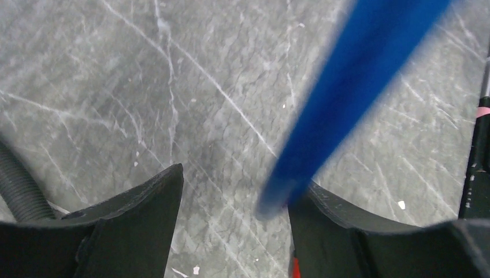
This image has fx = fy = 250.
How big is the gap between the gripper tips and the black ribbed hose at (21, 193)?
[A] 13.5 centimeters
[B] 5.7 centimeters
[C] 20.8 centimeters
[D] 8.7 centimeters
C
